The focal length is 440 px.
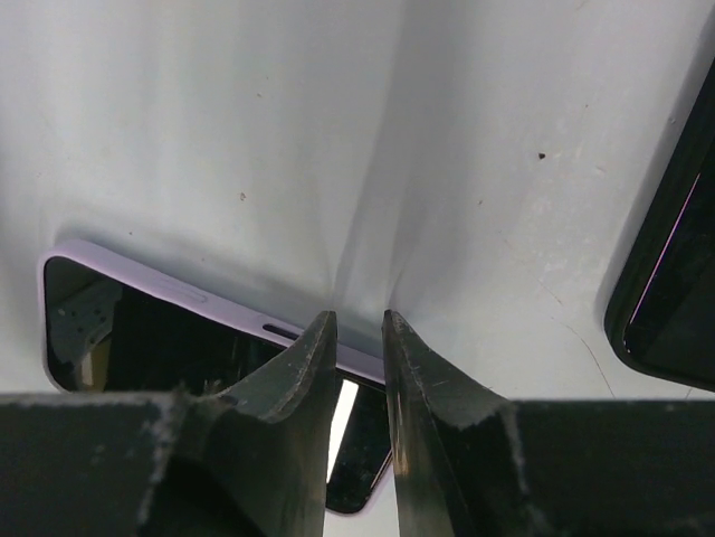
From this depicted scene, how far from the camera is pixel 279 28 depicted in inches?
5.23

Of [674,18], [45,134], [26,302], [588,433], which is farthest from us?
[26,302]

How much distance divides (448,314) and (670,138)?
8.3cm

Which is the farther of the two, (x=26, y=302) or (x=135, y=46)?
(x=26, y=302)

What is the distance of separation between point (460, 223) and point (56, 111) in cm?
15.0

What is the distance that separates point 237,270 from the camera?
168 millimetres

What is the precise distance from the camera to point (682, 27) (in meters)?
0.111

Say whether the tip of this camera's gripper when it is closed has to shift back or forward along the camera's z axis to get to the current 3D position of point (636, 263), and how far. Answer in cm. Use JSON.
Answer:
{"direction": "back", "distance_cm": 1.9}

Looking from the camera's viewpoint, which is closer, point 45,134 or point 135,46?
point 135,46

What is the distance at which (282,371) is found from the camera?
0.093 m

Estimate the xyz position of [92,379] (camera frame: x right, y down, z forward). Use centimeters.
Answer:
(-11.6, 5.1, 19.0)

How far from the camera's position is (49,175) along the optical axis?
0.563ft

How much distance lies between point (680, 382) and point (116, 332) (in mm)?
204

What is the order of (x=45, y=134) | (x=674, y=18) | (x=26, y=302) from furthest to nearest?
(x=26, y=302), (x=45, y=134), (x=674, y=18)

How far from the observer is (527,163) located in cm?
13.1

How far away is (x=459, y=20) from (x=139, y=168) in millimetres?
120

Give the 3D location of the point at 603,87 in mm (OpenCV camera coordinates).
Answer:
(67, -47, 120)

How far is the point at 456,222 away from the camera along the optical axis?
0.142 metres

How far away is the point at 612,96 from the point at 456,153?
0.044m

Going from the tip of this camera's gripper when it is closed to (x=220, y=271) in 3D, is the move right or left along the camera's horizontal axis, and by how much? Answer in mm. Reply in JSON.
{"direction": "left", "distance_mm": 52}

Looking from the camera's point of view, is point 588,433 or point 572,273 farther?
point 572,273

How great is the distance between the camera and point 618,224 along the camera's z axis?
0.432ft

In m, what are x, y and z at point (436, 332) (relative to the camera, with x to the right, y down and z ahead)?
(0.028, 0.025, 0.158)

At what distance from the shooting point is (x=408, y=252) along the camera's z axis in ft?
0.492

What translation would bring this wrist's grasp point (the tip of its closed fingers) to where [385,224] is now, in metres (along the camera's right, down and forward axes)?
(0.010, -0.030, -0.001)

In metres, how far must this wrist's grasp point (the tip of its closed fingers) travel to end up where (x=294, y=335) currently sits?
0.031

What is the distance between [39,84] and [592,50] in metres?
0.181
